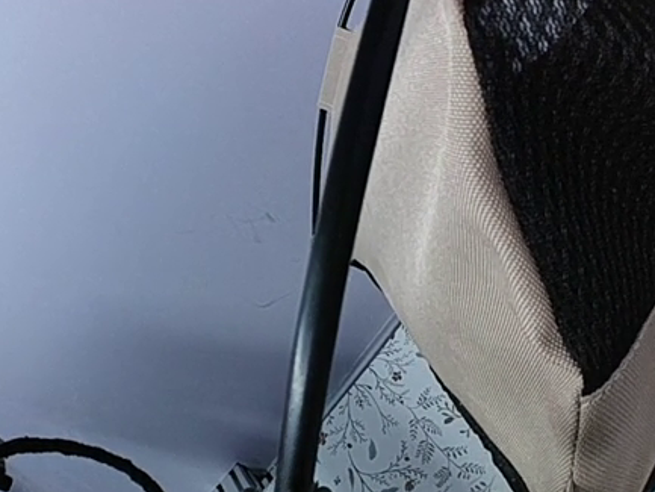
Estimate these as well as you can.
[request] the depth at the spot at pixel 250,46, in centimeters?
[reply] 56 centimeters
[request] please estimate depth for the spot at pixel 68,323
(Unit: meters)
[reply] 0.54 meters
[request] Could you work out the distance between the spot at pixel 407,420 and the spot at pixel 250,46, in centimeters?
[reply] 46 centimeters
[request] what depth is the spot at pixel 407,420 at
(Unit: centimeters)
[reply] 55 centimeters
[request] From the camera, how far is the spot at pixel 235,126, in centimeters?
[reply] 57 centimeters
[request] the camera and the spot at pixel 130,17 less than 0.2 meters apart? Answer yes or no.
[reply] No
